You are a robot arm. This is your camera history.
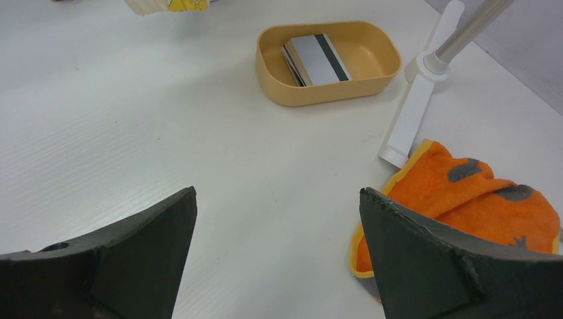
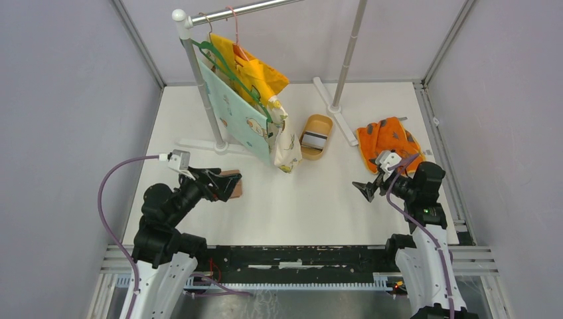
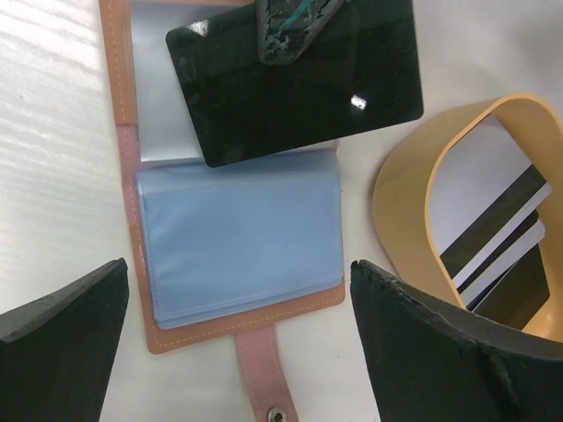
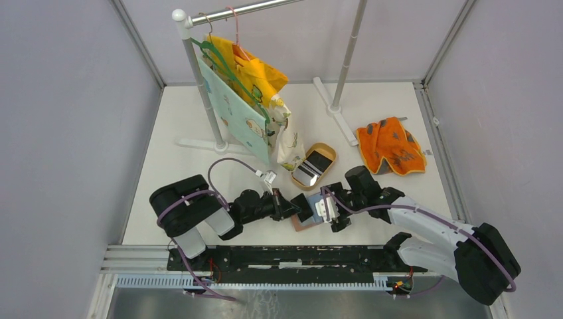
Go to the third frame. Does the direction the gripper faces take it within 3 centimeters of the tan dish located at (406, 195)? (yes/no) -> No.
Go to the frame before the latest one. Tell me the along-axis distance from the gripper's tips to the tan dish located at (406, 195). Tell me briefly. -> The tan dish located at (406, 195): 4.3 centimeters.
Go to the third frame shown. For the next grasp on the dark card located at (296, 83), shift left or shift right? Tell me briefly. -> Going by the photo, right.
